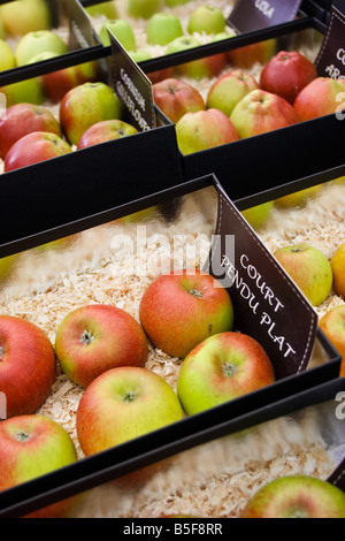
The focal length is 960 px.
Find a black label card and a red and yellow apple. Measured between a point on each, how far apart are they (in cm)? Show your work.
Black label card: at (262, 291), depth ≈ 70.6 cm
Red and yellow apple: at (222, 371), depth ≈ 67.6 cm
Gap in the image plane ≈ 6.3 cm
Depth gap = 70.6 - 67.6 = 3.0 cm
Distance = sqrt(gap in the image plane^2 + depth gap^2) = sqrt(6.3^2 + 3.0^2) = 7.0 cm
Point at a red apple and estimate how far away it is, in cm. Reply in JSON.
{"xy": [124, 408], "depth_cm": 64.6}
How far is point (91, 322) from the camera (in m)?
0.719
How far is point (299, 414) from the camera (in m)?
0.633
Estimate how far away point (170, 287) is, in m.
0.730
